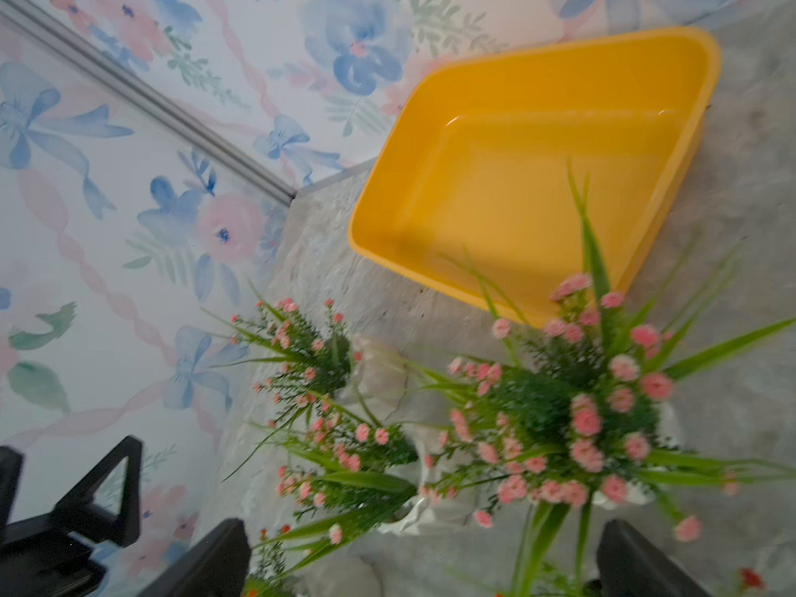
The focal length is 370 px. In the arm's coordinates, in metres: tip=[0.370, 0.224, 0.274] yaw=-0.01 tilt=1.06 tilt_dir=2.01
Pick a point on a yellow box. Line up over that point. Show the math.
Yellow box: pixel (604, 103)
Spot straight below the gripper: (638, 526)
Error right in the picture ≈ 0.050 m (as if seen from straight overhead; perspective puts the point's pixel left of the landing spot)
Error up in the picture ≈ 0.372 m
Picture right, in the arm's axes = (cos(yaw), sin(yaw)) = (cos(-0.01), sin(-0.01)) = (1.000, -0.010)
Picture up, in the arm's axes = (-sin(yaw), cos(yaw)) = (0.010, 1.000)
Move = error right × picture right + error up × picture up = 0.050 × (1.000, -0.010) + 0.372 × (0.010, 1.000) = (0.054, 0.371) m
Goal = tip + move = (0.370, 0.224) + (0.054, 0.371) = (0.424, 0.595) m
Distance to move = √(0.054² + 0.371²) = 0.375 m
Lined up before the move (within 0.02 m)? 0.375 ≥ 0.02, so no
